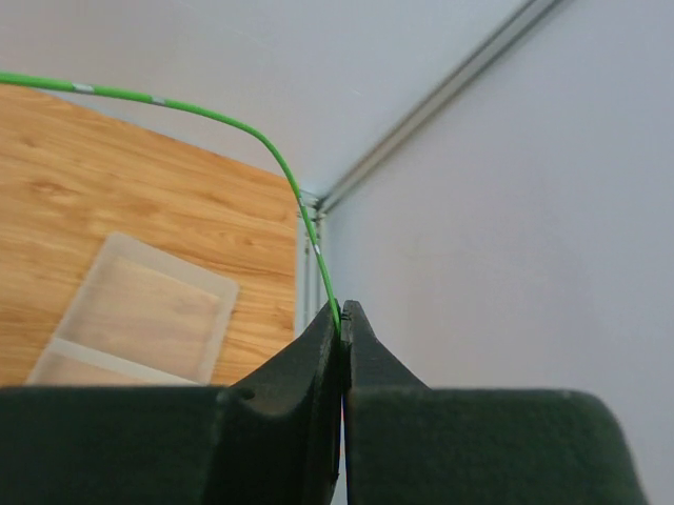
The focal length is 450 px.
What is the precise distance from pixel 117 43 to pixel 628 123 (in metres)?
0.604

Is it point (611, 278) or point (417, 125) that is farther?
point (417, 125)

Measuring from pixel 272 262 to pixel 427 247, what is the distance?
0.261 meters

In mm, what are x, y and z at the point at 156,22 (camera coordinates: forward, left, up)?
(568, 223, 285)

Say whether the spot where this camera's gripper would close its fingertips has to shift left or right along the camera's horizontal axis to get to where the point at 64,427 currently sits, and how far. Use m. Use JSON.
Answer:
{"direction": "left", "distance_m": 0.022}

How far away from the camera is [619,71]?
42.9 centimetres

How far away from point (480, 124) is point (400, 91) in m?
0.143

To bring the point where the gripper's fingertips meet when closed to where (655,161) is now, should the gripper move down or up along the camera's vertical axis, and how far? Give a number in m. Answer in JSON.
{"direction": "up", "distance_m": 0.099}

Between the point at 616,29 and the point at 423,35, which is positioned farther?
the point at 423,35

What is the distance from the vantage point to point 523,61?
54.2cm

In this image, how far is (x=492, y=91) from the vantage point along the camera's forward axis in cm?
57.8

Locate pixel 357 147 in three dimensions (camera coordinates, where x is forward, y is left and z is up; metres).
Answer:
(0.771, -0.036, 0.179)

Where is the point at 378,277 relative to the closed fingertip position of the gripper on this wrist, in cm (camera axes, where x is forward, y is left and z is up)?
(55.1, -6.3, -2.0)

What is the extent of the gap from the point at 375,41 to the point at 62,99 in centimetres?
45.3

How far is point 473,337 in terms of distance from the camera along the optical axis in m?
0.510

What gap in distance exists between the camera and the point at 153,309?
60.8 centimetres

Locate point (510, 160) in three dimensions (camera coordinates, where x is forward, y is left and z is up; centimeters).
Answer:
(52.5, -20.6, 10.9)

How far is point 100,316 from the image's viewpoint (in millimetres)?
571

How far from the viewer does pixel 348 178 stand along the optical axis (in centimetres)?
82.0

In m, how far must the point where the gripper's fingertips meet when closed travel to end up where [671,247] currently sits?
0.338

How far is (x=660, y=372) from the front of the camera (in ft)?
1.107

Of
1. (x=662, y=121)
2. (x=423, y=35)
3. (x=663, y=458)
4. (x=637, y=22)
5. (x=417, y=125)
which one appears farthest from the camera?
(x=417, y=125)

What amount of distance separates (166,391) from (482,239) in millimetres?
533

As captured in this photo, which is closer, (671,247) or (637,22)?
(671,247)

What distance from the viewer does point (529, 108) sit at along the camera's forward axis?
1.699 ft

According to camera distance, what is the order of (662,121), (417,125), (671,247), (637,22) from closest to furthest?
(671,247)
(662,121)
(637,22)
(417,125)

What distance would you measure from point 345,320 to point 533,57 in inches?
21.10
